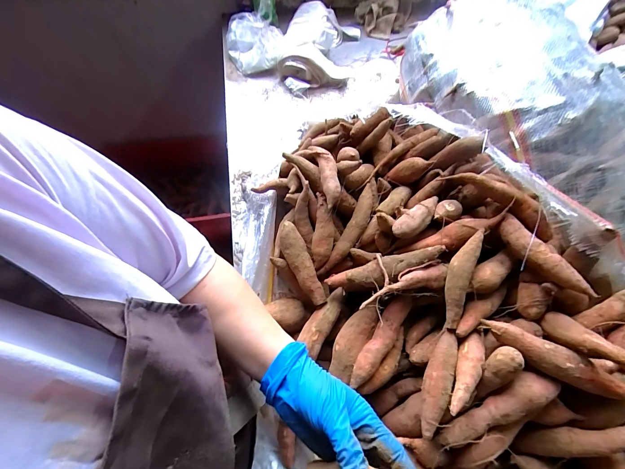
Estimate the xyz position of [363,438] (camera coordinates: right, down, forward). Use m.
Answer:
(0.048, 0.189, 0.268)

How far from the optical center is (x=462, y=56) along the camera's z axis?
52.6cm

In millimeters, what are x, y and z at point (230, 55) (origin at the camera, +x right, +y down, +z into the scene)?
(-246, -538, 869)

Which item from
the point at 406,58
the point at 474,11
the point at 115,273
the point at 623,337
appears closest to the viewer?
the point at 115,273

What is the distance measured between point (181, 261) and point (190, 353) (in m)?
0.109

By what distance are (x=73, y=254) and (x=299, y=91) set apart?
2.270 feet

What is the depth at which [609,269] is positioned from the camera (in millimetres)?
392

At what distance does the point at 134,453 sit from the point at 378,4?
111.7 cm

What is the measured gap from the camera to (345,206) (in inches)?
18.80

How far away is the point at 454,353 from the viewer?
358mm

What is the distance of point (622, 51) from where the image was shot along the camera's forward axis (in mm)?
629

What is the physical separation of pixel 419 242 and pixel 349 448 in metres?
0.267

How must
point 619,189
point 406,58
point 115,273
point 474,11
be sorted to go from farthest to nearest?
1. point 406,58
2. point 474,11
3. point 619,189
4. point 115,273

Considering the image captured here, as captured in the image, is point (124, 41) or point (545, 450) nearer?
point (545, 450)

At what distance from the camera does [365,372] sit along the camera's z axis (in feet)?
1.186

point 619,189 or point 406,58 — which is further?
point 406,58

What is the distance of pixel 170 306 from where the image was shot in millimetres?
225

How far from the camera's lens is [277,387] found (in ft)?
0.961

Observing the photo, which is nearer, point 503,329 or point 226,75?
point 503,329

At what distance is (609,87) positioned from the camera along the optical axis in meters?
0.447

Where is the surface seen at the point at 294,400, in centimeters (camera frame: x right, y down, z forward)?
(-1.8, 16.0, 27.9)

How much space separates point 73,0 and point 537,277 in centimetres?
142.5

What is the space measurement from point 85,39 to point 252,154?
71.3 cm
